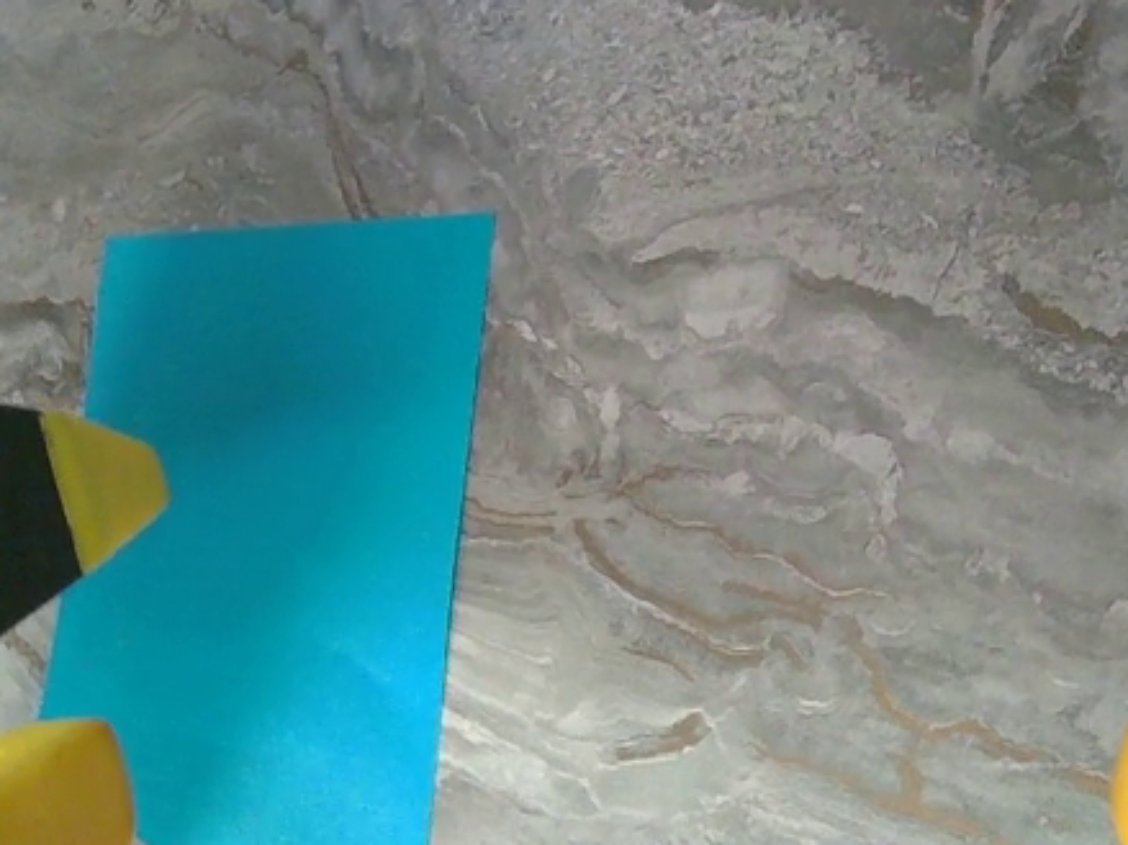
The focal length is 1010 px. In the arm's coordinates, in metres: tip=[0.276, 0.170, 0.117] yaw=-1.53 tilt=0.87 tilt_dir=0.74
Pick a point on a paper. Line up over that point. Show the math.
Paper: at (263, 645)
Going straight down, the gripper lands at: (977, 668)
Gap right in the image ≈ -0.203 m
Gap up in the image ≈ -0.002 m
Image right, in the arm's axes = (cos(yaw), sin(yaw)) = (cos(-1.53), sin(-1.53)) = (0.041, -0.999)
Image up, in the arm's axes = (-sin(yaw), cos(yaw)) = (0.999, 0.041)
Move = gap right × image right + gap up × image up = -0.203 × (0.041, -0.999) + (-0.002) × (0.999, 0.041) = (-0.010, 0.203) m
New position = tip + move = (0.276, 0.170) + (-0.010, 0.203) = (0.266, 0.373) m
Distance to move = √((-0.010)² + 0.203²) = 0.203 m
Lined up already (within 0.02 m)? 0.203 ≥ 0.02, so no
